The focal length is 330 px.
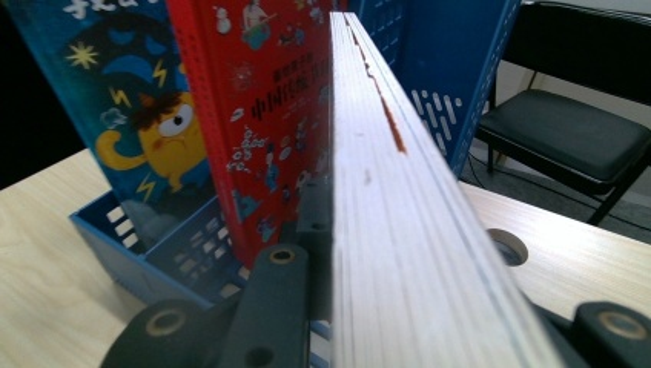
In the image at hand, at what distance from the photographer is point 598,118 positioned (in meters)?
1.02

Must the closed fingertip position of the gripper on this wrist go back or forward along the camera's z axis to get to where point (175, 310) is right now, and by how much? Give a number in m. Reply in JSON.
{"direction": "back", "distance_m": 0.047}

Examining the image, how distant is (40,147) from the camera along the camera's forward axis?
3.453 ft

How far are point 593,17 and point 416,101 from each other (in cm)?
77.4

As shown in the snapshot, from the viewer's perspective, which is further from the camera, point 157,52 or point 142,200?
point 142,200

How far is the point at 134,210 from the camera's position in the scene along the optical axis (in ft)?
0.96

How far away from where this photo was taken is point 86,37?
23.0cm

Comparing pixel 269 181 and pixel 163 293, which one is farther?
pixel 269 181

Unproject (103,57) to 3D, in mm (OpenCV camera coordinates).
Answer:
(-161, -93, 241)

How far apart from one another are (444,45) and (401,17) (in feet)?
0.15

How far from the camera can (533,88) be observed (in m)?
1.27

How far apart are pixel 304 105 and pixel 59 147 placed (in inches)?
46.08

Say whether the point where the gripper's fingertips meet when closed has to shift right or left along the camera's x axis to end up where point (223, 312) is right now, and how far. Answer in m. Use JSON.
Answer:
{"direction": "left", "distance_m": 0.029}

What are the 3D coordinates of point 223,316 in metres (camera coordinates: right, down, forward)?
(-0.020, 0.027, 0.067)

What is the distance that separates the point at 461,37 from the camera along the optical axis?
281 mm

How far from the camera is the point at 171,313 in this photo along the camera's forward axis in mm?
65

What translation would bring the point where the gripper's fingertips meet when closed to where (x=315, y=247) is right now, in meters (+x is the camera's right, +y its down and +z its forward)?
(-0.011, 0.008, -0.026)

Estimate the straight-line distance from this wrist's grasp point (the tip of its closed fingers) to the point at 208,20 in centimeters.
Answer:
14.2

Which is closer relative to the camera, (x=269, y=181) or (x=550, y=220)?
(x=269, y=181)

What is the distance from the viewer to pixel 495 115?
1.05 m

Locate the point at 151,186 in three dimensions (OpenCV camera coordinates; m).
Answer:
(-0.154, 0.002, 0.296)

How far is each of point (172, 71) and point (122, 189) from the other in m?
0.11

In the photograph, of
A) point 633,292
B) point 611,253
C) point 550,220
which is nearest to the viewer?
point 633,292

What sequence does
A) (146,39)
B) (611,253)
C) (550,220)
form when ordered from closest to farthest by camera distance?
(146,39) < (611,253) < (550,220)

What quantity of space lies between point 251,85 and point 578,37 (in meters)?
0.95

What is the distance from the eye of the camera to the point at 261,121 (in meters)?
0.25

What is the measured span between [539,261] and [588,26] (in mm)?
774
